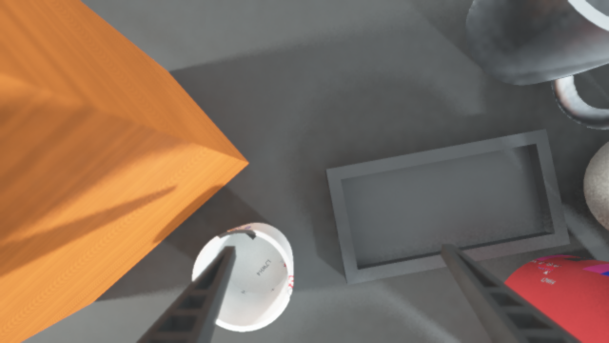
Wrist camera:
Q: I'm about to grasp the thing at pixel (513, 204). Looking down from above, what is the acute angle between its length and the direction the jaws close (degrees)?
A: 10°
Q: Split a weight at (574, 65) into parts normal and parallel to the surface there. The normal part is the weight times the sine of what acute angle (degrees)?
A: 2°
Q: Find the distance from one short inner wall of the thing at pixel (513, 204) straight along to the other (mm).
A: 112 millimetres
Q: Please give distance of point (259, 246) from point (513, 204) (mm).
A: 151 millimetres
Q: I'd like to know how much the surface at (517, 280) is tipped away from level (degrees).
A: 85°
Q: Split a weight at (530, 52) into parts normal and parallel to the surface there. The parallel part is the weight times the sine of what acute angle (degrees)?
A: 87°
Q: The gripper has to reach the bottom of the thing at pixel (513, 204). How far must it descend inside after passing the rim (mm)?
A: 8 millimetres
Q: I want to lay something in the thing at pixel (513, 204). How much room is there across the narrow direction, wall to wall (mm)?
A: 51 millimetres
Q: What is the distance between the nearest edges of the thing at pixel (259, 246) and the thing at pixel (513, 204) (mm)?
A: 28 millimetres
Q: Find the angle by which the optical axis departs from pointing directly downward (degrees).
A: 2°
